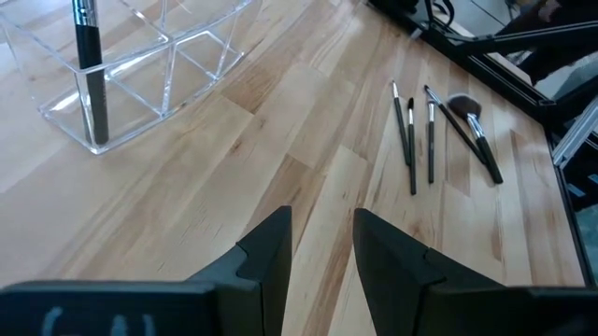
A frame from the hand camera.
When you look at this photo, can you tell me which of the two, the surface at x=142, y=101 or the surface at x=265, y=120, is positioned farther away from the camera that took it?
The surface at x=265, y=120.
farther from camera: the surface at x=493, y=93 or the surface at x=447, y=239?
The surface at x=493, y=93.
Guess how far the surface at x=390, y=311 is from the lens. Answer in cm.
7.6 centimetres.
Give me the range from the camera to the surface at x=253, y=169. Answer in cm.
25.7 centimetres.
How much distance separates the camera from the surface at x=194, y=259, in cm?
20.2 centimetres.
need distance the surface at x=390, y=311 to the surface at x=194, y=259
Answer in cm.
15.9 centimetres.
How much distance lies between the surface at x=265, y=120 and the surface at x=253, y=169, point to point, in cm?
5.8 centimetres.
